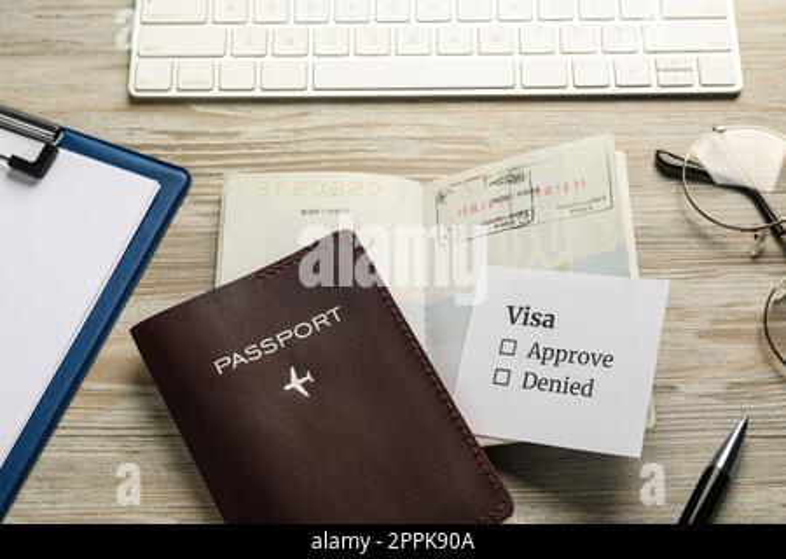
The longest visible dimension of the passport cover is 16.0 cm.
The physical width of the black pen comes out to 1.0 cm.
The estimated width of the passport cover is 10.9 cm.
